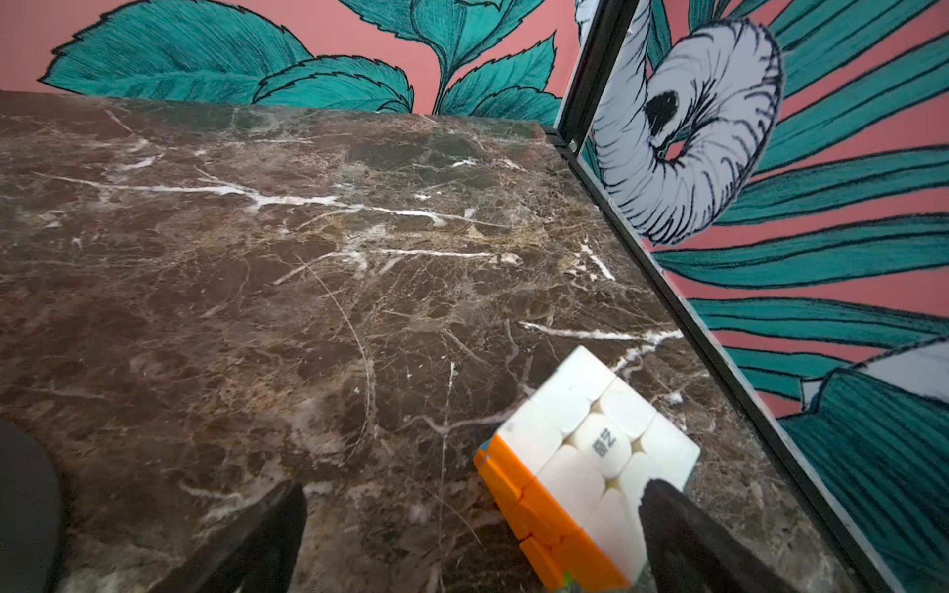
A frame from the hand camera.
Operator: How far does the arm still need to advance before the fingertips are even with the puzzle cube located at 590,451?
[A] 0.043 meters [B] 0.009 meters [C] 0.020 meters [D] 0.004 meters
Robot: C
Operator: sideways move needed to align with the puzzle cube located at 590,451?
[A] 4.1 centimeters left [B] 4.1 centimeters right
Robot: B
